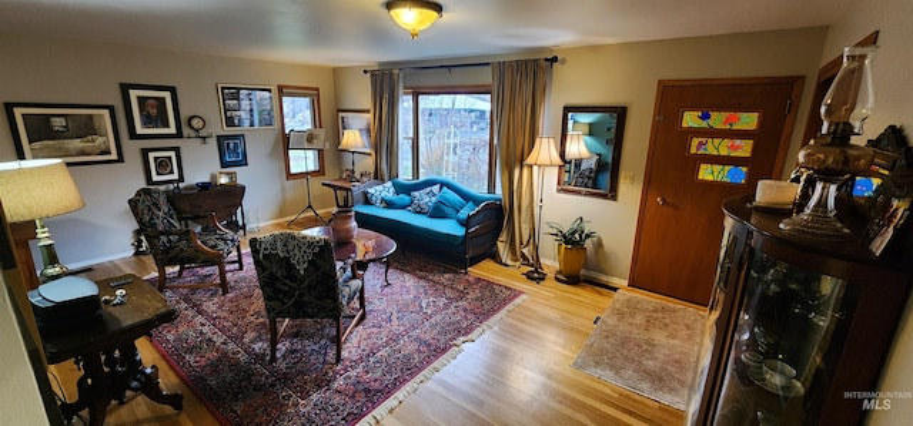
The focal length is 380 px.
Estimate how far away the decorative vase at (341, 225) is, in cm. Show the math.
Opposite edges: (343, 207), (343, 243)
Actual span: about 32.7 cm
Span in pixels = 243 - 207 = 36 px
Distance from the camera = focal length * actual span / span in pixels = 380 * 32.7 / 36 = 345.2 cm
